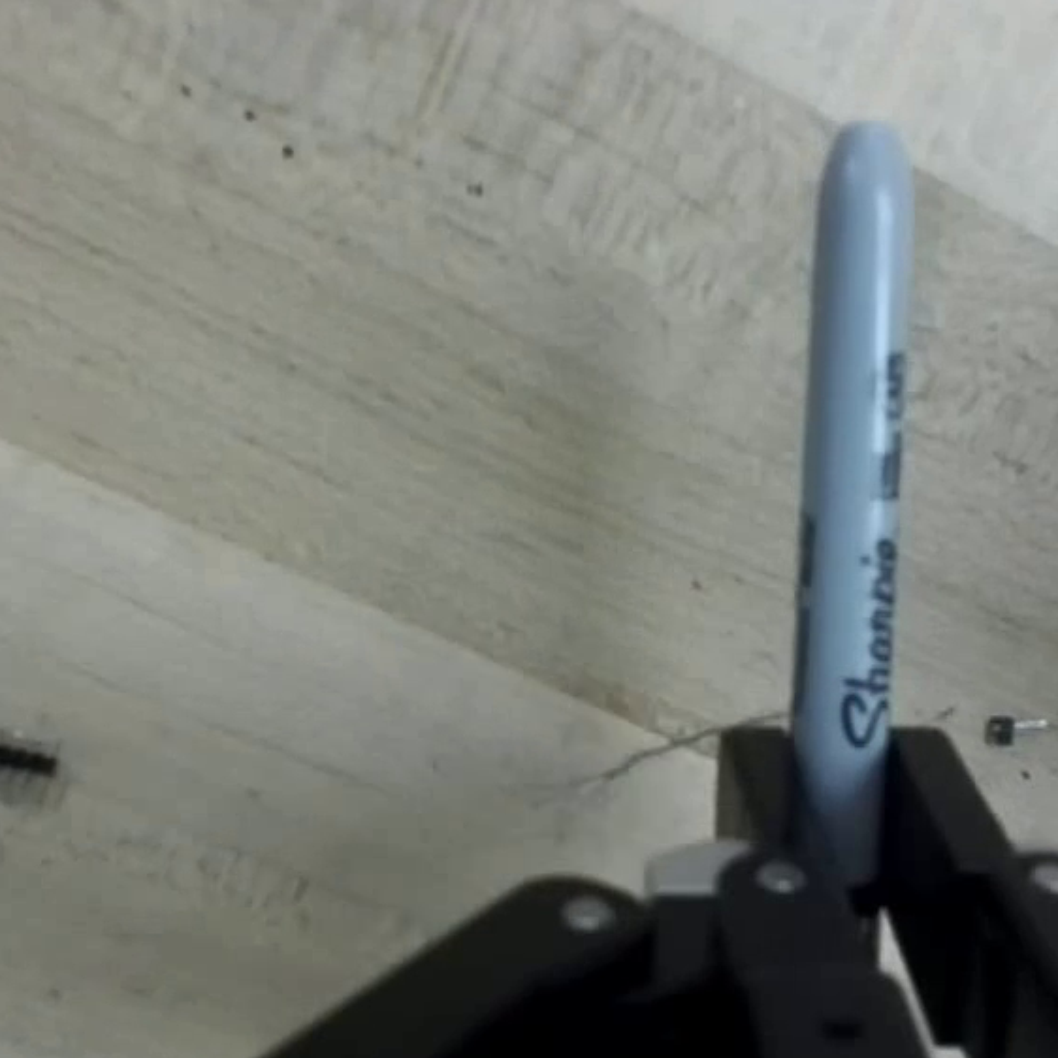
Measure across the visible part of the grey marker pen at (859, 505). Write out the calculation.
Physical size ≈ 1.1 cm
Edge pixels: (800, 502), (898, 507)
Size in the image = √((898 - 800)² + (507 - 502)²) = 98 px
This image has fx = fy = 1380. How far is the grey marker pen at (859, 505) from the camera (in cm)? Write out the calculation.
Distance = focal length × physical size / size in the image = 1380 × 1.1 / 98 = 15.5 cm
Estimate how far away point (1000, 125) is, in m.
0.199
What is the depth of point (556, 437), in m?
0.206
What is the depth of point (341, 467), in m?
0.205
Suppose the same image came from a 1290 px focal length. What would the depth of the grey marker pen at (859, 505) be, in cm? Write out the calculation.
Distance = focal length × physical size / size in the image = 1290 × 1.1 / 98 = 14.5 cm
